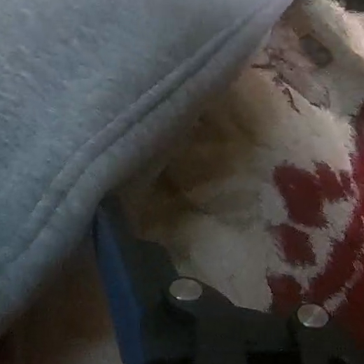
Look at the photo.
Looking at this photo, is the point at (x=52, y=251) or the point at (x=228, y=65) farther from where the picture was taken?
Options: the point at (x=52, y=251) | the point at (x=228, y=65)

the point at (x=228, y=65)

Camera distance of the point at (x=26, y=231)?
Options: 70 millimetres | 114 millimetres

114 millimetres

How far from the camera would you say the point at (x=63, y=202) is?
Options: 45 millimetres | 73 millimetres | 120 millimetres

120 millimetres

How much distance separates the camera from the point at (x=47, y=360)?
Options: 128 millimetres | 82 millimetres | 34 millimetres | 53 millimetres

128 millimetres

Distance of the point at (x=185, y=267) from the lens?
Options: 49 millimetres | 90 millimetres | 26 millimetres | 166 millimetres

166 millimetres

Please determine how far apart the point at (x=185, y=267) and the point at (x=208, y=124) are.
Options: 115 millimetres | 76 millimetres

76 millimetres

